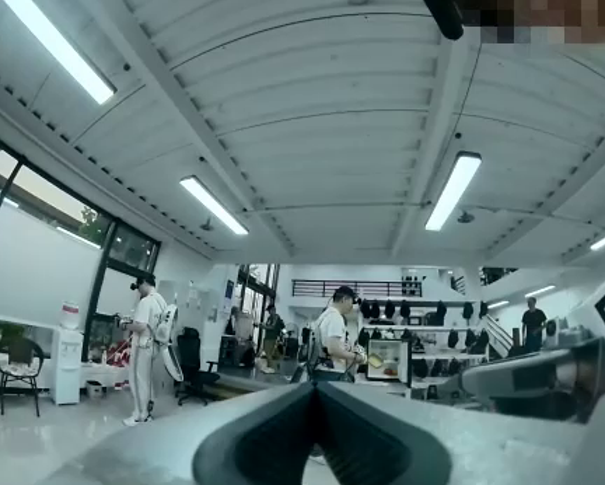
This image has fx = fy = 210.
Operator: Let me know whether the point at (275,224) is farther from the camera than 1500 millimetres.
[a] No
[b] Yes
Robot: b
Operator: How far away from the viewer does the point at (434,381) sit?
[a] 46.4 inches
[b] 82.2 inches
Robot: b
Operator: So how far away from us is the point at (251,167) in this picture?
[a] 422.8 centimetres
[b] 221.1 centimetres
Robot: b
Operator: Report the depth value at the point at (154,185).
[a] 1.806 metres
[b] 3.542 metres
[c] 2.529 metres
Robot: c
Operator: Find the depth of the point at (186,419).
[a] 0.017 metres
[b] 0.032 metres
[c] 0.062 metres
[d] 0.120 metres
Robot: c
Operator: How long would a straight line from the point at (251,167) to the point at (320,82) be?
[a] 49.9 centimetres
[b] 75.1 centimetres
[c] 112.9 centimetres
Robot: c
